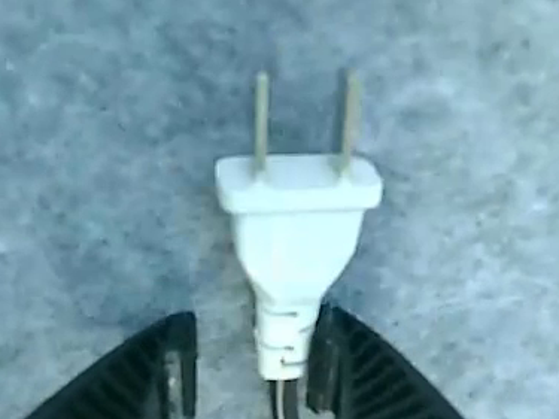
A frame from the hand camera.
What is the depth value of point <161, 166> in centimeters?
10.3
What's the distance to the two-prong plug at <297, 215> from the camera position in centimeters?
9.4
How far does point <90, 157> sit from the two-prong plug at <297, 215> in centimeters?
3.4
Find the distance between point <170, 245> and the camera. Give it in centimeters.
10.8
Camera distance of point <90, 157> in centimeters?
10.2
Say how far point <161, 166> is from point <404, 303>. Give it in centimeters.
4.6
